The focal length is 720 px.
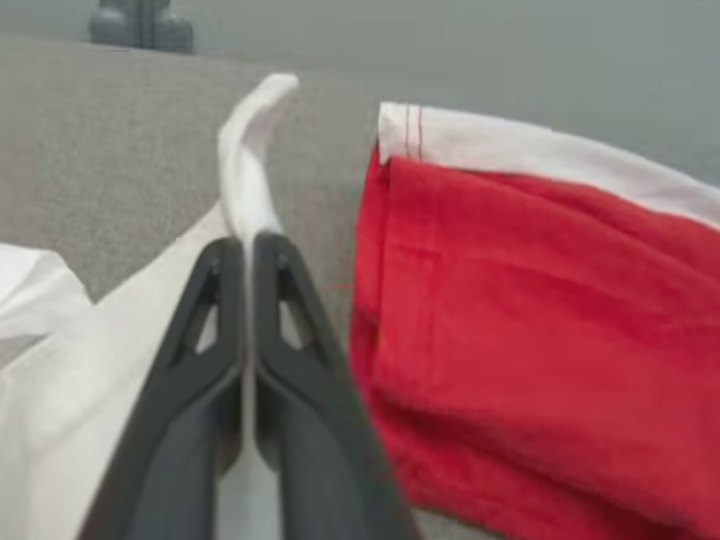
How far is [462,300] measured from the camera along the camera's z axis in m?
0.250

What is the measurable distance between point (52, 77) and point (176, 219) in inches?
4.79

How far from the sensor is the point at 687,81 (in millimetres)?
713

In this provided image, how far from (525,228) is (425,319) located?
51 mm

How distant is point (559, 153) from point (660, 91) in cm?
50.9

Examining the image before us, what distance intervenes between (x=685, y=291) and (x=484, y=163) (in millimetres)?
76

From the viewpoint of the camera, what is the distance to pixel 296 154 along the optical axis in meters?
0.334

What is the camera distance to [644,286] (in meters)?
0.260

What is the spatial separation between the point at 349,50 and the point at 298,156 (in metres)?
0.392

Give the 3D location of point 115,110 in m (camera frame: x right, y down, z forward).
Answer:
(-0.115, -0.076, 0.328)

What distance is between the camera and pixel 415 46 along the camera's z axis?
2.241 feet

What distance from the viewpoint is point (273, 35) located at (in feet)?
2.226

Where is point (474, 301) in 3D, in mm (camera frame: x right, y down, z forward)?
(37, 10, 251)

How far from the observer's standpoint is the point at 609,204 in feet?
0.874

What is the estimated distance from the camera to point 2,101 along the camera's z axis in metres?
0.316

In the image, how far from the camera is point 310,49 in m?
0.688

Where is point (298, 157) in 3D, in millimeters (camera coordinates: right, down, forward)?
(-27, -52, 332)
